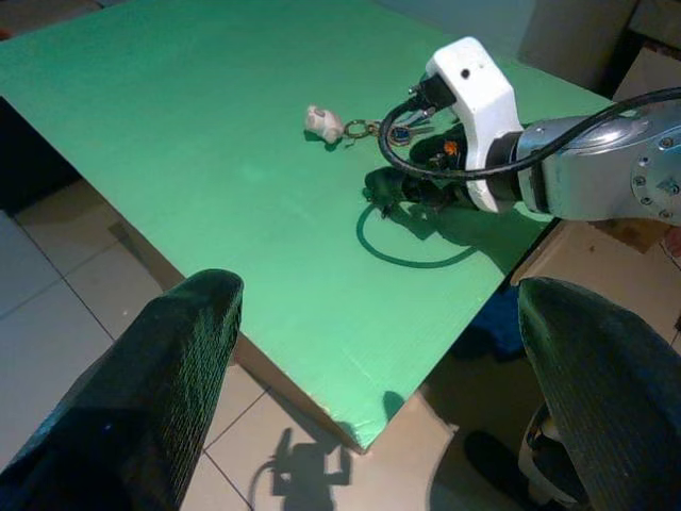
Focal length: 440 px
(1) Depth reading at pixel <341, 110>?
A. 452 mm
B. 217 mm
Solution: A. 452 mm
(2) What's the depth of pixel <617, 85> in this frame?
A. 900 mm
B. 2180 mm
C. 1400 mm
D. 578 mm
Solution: A. 900 mm
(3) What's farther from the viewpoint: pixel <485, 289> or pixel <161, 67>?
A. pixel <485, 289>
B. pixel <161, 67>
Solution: B. pixel <161, 67>
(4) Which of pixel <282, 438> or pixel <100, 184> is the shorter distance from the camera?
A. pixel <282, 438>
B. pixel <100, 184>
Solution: B. pixel <100, 184>
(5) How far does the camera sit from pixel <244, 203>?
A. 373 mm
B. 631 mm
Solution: A. 373 mm
